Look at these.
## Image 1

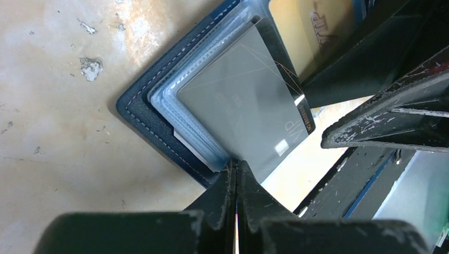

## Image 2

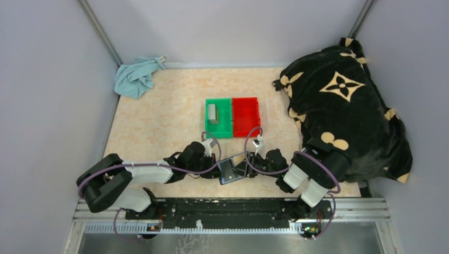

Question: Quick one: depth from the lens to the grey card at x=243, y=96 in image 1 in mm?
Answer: Roughly 134 mm

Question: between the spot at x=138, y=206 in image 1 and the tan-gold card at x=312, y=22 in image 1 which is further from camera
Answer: The tan-gold card at x=312, y=22 in image 1

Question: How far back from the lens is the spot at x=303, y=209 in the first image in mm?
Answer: Roughly 218 mm

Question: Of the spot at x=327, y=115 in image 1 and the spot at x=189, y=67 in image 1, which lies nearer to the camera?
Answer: The spot at x=189, y=67 in image 1

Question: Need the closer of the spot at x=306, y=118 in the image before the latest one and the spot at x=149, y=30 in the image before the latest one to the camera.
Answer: The spot at x=149, y=30 in the image before the latest one

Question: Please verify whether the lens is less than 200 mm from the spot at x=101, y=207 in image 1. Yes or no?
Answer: Yes

